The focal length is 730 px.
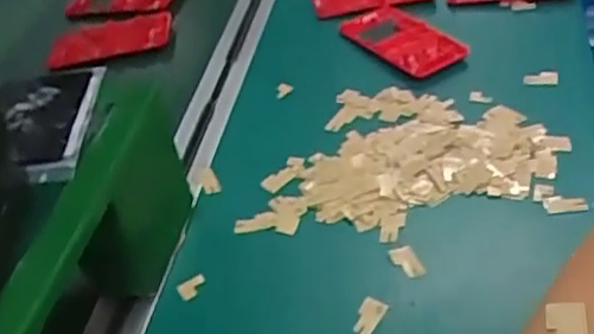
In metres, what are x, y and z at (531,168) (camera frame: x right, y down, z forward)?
(0.171, 0.001, 0.526)

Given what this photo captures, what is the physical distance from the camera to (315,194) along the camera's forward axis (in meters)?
0.531

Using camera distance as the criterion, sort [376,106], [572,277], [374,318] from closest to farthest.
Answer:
1. [572,277]
2. [374,318]
3. [376,106]

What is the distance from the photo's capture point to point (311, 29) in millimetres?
717

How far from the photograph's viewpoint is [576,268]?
318mm

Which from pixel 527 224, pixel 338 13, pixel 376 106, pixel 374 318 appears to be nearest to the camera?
pixel 374 318

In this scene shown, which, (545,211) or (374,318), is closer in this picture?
(374,318)

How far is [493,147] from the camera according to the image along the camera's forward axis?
21.36 inches

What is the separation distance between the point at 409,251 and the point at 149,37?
373 mm

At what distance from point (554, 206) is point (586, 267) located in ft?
0.615

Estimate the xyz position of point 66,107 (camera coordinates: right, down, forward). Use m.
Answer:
(-0.146, -0.038, 0.468)

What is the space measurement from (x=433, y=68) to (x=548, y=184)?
16.6cm

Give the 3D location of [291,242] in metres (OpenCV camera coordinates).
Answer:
(-0.004, 0.053, 0.513)

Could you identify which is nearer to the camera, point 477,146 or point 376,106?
point 477,146

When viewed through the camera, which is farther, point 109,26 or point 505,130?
point 109,26

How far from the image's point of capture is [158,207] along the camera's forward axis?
483mm

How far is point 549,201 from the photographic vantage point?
49.6 centimetres

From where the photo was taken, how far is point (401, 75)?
63.5cm

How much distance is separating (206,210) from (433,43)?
0.262 m

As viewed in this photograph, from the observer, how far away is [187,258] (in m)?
0.510

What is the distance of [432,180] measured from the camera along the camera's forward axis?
20.87 inches

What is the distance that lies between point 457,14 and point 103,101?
1.316ft

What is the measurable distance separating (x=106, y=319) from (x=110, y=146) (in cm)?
12.0
